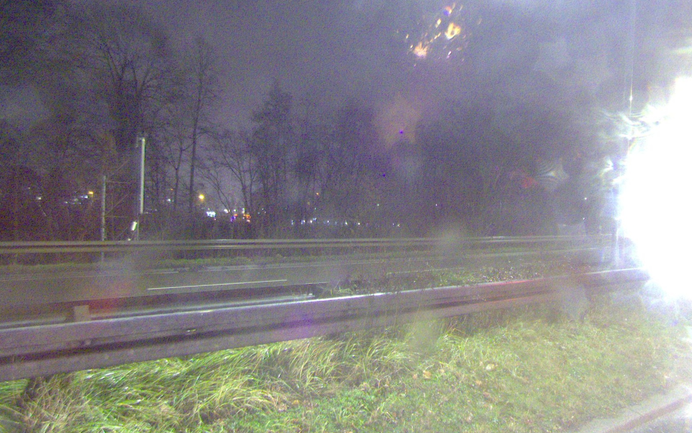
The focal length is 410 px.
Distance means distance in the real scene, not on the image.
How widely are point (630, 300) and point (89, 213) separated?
1412cm

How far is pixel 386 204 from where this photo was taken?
2175 cm

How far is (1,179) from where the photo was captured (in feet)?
52.9

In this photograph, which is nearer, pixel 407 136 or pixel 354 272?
pixel 354 272

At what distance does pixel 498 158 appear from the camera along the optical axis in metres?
26.4

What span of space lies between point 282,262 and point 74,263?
5775 millimetres

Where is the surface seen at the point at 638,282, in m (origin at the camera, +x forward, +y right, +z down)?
(6.05, 4.48, 0.97)

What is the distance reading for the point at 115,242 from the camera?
1208cm

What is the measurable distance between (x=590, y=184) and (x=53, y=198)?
39.6m

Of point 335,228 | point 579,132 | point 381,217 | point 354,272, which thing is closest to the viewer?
point 354,272

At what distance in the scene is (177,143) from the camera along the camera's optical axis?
1463 inches

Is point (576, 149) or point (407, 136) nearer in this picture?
point (576, 149)

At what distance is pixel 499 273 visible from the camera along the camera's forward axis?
475cm

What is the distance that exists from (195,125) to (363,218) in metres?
27.0

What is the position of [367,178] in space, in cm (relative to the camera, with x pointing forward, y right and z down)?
(2232, 119, -197)

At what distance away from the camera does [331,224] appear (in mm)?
21314

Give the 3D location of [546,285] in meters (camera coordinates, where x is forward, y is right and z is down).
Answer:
(4.96, 2.49, 0.83)

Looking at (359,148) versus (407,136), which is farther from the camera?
(407,136)

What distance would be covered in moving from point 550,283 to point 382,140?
4566 centimetres

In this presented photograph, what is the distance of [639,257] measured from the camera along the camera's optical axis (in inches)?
270

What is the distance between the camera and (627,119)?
5829mm

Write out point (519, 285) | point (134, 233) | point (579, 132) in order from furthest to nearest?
1. point (579, 132)
2. point (134, 233)
3. point (519, 285)

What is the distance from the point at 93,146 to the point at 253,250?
267 inches
